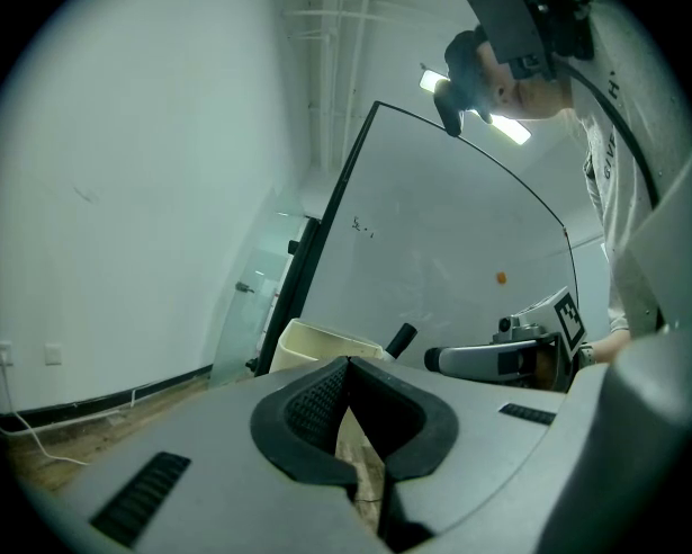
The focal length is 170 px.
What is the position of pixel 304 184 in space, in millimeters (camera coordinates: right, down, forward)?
(-761, -1698, 2829)

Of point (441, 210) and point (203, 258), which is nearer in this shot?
point (441, 210)

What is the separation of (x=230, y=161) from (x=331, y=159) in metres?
2.132

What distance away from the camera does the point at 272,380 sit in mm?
75

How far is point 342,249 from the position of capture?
298 mm

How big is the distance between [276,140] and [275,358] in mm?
2371

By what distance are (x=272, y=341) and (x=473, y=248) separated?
1.535 ft

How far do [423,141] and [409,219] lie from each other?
0.347 m

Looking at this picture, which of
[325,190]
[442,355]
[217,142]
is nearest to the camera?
[442,355]

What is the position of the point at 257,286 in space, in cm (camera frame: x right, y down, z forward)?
(-114.2, 12.4, 203.9)

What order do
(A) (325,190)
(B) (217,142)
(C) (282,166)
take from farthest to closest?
(A) (325,190) → (C) (282,166) → (B) (217,142)

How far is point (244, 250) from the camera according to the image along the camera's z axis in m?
1.776

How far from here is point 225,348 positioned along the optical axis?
5.432ft

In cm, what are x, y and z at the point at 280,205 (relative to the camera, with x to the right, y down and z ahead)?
(-92.0, -100.9, 220.7)

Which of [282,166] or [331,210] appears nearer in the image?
[331,210]

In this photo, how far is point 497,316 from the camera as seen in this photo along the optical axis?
1.070 feet

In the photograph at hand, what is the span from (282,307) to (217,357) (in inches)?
81.83

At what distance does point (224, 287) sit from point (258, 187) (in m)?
1.166

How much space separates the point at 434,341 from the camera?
0.287m

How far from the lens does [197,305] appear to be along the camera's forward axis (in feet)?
4.073

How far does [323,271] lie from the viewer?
0.932 feet

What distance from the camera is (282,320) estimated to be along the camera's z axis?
0.248 metres

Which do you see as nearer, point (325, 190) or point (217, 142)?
point (217, 142)
